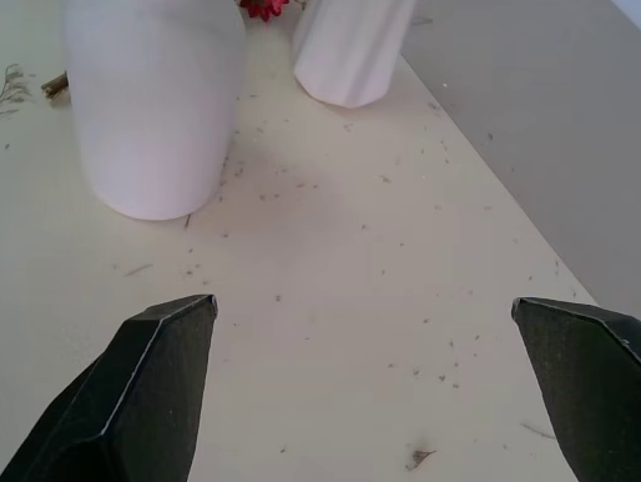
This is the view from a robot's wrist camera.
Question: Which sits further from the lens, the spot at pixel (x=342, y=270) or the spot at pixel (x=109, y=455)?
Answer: the spot at pixel (x=342, y=270)

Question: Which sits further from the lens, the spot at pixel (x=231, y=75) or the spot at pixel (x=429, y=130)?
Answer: the spot at pixel (x=429, y=130)

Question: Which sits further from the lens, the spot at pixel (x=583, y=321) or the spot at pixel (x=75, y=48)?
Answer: the spot at pixel (x=75, y=48)

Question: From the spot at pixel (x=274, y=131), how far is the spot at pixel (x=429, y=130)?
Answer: 13.8 centimeters

